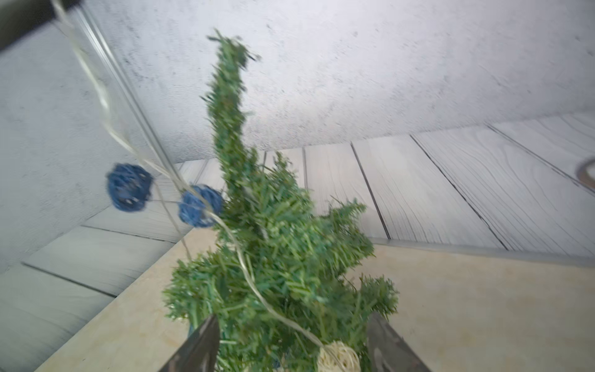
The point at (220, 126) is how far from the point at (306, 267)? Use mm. 108 millimetres
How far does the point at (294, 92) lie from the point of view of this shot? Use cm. 48.6 centimetres
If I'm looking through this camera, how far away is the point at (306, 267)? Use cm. 14.1 centimetres
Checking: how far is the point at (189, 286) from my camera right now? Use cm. 15.6 centimetres
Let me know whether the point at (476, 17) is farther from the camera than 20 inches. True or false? false
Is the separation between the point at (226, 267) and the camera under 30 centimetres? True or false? true
